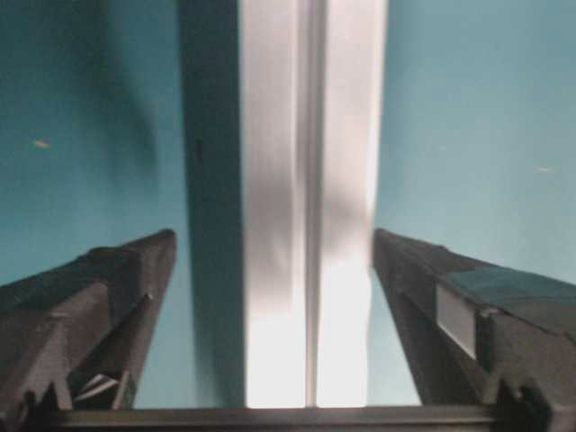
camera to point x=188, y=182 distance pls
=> The camera sees point x=188, y=182 at a depth of 19.0cm.
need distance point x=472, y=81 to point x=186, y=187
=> Straight-line distance, point x=472, y=81 to point x=186, y=187: 10.0cm.
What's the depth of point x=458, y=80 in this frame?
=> The estimated depth of point x=458, y=80 from the camera is 18.5cm.
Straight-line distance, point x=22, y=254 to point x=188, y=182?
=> The 3D distance between point x=22, y=254 and point x=188, y=182 comes to 6.2cm.
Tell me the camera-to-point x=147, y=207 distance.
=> Point x=147, y=207 has a depth from the camera of 19.3cm.
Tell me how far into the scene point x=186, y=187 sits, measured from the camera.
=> The distance between the lens and point x=186, y=187 is 19.0cm.
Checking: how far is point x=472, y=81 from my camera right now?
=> In camera coordinates, point x=472, y=81 has a depth of 18.5cm.
